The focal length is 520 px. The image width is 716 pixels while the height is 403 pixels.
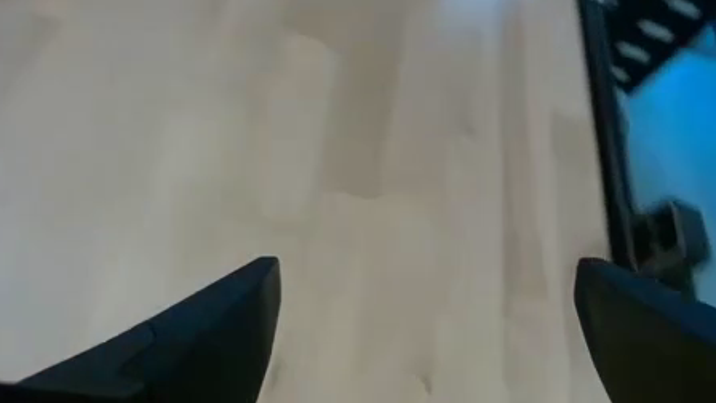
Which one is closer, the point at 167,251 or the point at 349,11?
the point at 167,251

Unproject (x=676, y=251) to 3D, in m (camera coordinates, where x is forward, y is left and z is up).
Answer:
(0.338, -0.215, -0.034)

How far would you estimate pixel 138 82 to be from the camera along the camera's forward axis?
343 mm

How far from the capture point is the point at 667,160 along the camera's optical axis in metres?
1.731

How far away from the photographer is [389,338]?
1.016 ft

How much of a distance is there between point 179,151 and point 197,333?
0.275 m

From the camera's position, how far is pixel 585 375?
1.100ft

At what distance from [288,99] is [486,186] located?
159mm

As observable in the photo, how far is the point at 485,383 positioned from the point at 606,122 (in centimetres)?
27.1

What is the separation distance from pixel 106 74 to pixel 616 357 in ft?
1.127

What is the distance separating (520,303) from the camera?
13.60 inches

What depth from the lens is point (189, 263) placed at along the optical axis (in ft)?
0.975

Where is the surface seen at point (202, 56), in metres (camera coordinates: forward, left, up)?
(0.366, 0.110, 0.102)

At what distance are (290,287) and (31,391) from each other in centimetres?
26.7

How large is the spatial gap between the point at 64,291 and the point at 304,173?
15.2 centimetres

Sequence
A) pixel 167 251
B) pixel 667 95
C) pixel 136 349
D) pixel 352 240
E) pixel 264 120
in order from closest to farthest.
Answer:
1. pixel 136 349
2. pixel 167 251
3. pixel 352 240
4. pixel 264 120
5. pixel 667 95

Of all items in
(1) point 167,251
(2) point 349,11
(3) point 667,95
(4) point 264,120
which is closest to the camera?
(1) point 167,251

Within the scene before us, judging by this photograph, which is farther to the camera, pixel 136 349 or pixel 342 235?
pixel 342 235

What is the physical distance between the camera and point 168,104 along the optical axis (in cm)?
34.1

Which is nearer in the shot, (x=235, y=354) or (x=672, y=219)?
(x=235, y=354)

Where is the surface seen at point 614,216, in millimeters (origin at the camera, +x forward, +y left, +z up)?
(401, -203, -12)

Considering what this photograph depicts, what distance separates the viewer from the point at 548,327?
0.344m

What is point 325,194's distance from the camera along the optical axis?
0.342m
